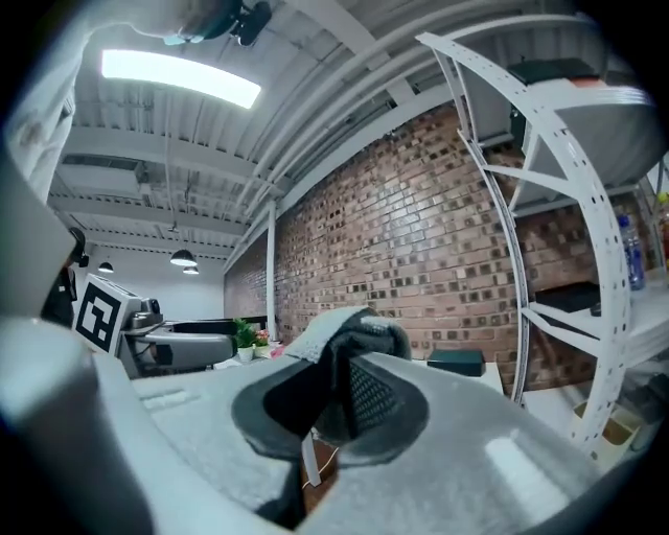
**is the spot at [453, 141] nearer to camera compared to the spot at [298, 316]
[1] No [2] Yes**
2

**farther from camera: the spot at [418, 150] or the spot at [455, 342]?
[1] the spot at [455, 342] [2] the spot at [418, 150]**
2

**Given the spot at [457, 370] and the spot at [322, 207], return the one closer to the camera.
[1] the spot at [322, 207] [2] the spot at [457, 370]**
2

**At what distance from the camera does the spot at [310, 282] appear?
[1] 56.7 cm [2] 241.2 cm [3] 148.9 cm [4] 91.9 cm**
3

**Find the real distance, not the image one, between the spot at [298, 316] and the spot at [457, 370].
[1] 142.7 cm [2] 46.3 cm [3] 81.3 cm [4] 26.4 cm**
1

